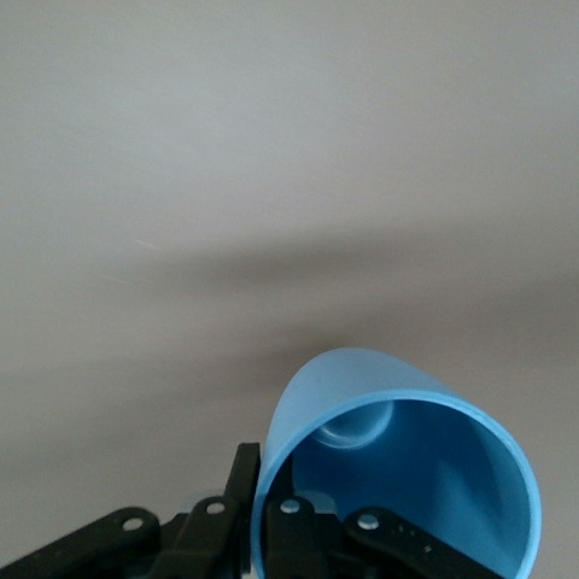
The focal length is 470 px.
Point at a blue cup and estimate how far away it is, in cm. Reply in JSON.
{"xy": [376, 434], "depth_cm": 23.9}
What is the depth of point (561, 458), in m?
0.369
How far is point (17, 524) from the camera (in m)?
0.343
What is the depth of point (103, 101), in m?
0.292
